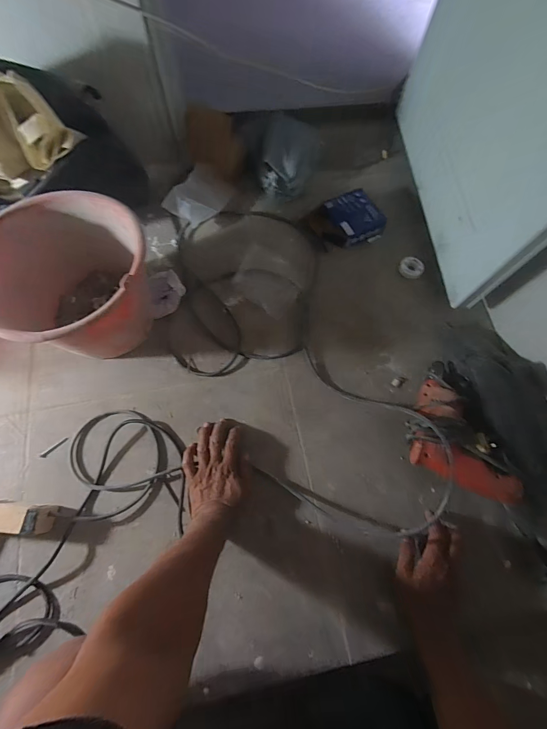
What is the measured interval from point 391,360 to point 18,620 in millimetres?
792

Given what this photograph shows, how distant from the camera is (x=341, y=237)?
29.33 inches

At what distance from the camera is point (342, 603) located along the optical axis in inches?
20.77

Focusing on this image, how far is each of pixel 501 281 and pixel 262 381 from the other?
18.87 inches

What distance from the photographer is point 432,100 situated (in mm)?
722

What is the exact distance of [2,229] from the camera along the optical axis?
538mm

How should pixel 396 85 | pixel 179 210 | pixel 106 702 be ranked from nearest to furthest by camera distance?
pixel 106 702 < pixel 179 210 < pixel 396 85

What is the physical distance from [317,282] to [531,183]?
39.2cm

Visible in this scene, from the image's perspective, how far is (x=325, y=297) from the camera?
71.6cm

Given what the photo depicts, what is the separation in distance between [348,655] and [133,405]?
21.87 inches

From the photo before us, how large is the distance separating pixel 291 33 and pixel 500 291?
2.768 feet

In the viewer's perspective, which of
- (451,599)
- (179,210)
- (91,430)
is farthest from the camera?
(179,210)

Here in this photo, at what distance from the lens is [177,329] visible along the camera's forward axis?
2.251 ft

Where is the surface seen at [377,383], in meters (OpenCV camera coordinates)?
(0.215, 0.039, 0.661)

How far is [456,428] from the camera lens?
0.56 meters

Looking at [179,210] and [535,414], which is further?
[179,210]

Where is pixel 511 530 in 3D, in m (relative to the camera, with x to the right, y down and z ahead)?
(0.432, 0.302, 0.584)

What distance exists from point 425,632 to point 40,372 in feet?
2.62

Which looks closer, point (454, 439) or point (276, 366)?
point (454, 439)

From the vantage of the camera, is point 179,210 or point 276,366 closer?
point 276,366

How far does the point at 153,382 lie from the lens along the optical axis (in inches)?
25.37

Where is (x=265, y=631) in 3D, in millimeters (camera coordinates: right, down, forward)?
(-13, 427, 513)

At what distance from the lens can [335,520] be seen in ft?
1.85
